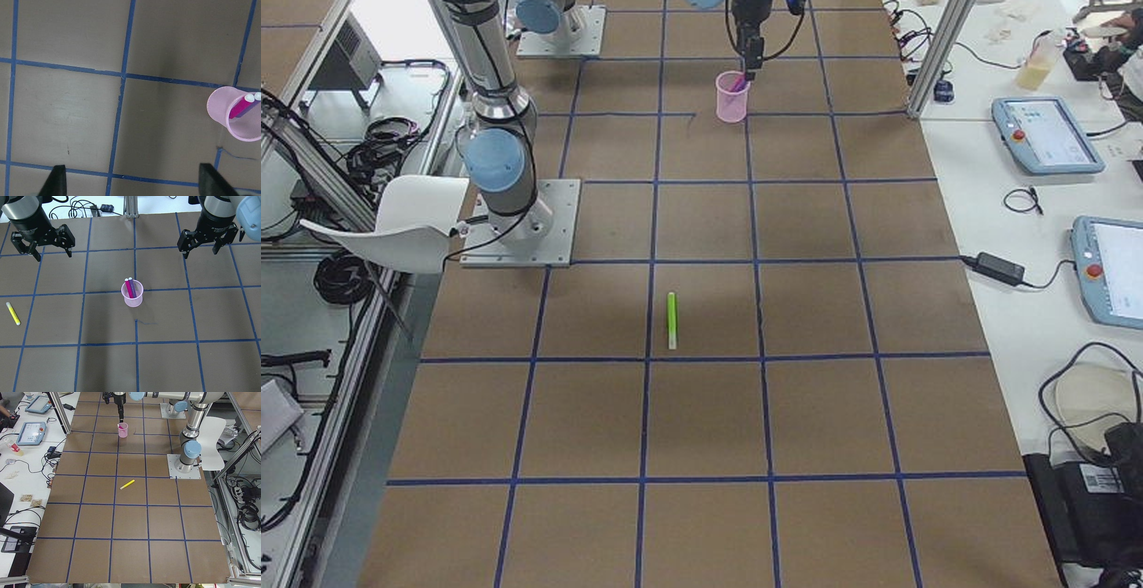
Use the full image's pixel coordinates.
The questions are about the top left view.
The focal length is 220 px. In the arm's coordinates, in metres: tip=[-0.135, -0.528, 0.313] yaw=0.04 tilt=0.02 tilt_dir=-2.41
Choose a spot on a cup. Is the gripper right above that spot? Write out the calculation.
Cup: pixel (224, 113)
Going straight down, the gripper lands at: (122, 98)
Gap right in the image ≈ 0.179 m
Gap up in the image ≈ -0.015 m
Image right, in the arm's axes = (cos(yaw), sin(yaw)) = (cos(0.04), sin(0.04)) = (0.999, 0.040)
Image up, in the arm's axes = (-sin(yaw), cos(yaw)) = (-0.040, 0.999)
Move = gap right · image right + gap up · image up = 0.179 · (0.999, 0.040) + (-0.015) · (-0.040, 0.999) = (0.179, -0.008) m
New position = tip + move = (-0.135, -0.528) + (0.179, -0.008) = (0.044, -0.536) m
Length of the move = √(0.179² + (-0.008)²) = 0.179 m
Lined up (within 0.02 m)? 0.179 ≥ 0.02, so no
